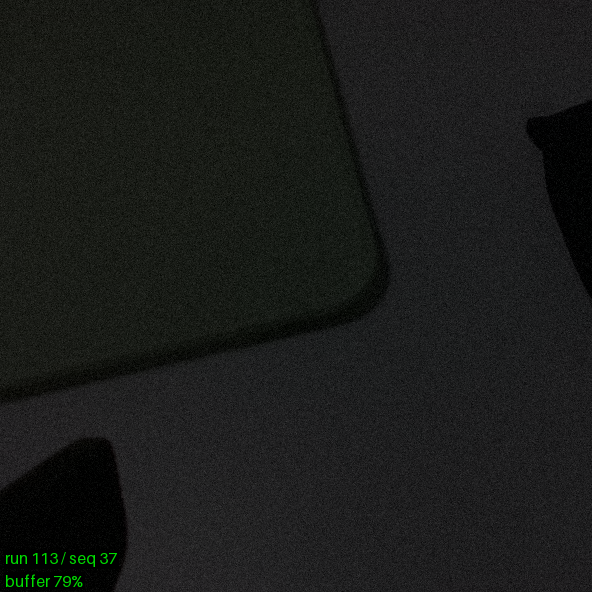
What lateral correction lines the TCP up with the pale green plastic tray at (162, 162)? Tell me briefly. Probably 14.3 cm left.
